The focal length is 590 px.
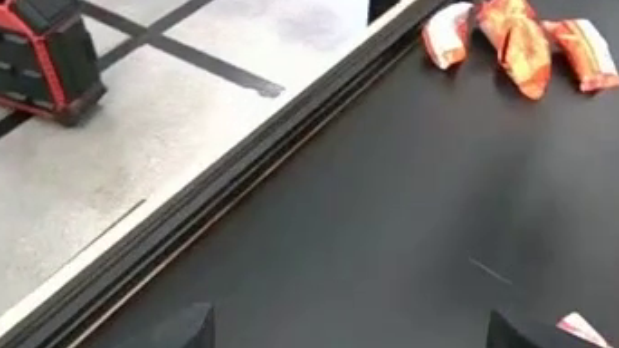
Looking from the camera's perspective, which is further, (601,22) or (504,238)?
(601,22)

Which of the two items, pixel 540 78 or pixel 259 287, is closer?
pixel 259 287

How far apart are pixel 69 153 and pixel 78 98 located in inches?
6.25

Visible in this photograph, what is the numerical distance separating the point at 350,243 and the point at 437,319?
0.071 m

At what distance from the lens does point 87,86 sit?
5.568 feet

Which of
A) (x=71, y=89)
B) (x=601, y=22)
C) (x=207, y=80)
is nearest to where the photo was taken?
(x=601, y=22)

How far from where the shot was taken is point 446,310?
1.055 ft

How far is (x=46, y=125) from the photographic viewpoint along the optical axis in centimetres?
173.9

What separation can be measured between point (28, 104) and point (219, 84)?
1.858 ft

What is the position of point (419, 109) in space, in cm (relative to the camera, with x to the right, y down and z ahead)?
(8.3, -4.8, 45.2)

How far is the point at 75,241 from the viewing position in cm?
142.3

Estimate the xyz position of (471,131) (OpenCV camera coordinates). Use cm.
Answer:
(11.7, -3.0, 43.2)

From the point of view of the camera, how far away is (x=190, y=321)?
0.303 feet

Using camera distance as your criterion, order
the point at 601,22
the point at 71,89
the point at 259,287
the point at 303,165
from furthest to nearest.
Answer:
the point at 71,89 → the point at 601,22 → the point at 303,165 → the point at 259,287

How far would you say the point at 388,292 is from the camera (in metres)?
0.331

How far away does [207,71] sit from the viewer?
193.0cm

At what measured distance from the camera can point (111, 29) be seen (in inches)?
83.22

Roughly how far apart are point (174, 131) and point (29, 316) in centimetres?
144.8

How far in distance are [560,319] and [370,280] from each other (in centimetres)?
10.6

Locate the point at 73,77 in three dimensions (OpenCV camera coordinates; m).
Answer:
(-0.652, -0.264, 1.637)

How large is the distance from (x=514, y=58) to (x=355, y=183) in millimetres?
173

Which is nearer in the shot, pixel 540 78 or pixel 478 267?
pixel 478 267

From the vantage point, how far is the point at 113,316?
321 millimetres
